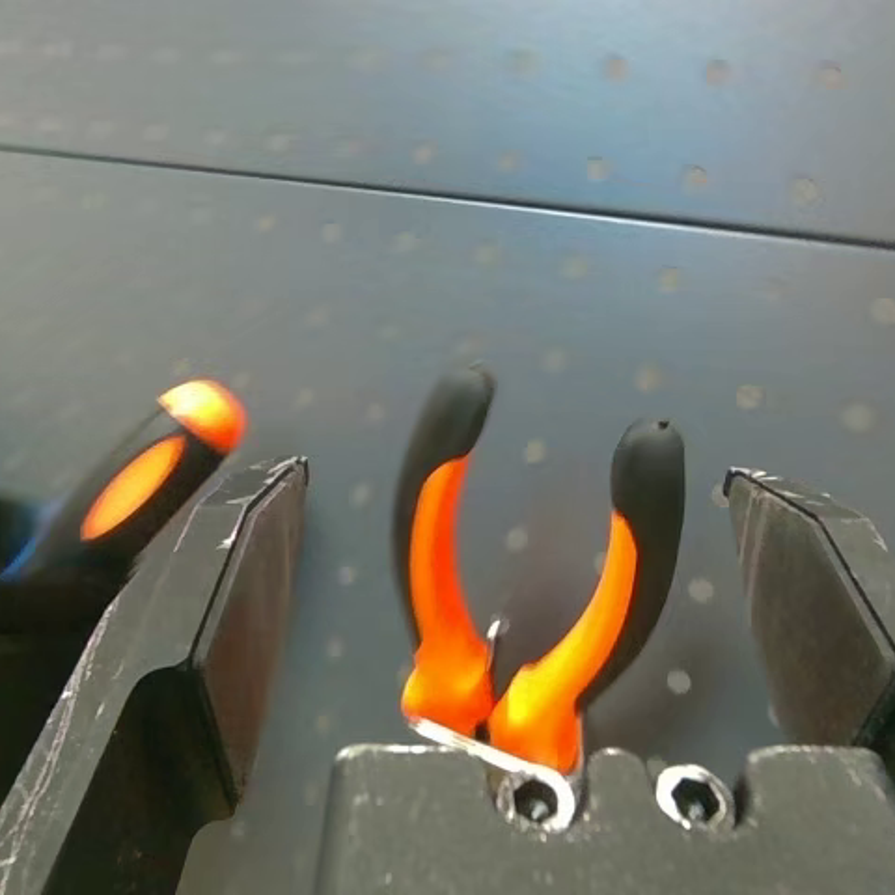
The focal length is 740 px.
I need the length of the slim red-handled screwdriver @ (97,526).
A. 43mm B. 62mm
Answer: B
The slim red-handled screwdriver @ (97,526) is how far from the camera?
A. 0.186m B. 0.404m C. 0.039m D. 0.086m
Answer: A
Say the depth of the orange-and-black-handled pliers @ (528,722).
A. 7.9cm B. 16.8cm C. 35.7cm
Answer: B
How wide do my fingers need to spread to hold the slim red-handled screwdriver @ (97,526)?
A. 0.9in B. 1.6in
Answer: A
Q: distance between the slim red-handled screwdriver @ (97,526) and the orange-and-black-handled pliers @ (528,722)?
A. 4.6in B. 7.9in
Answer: A
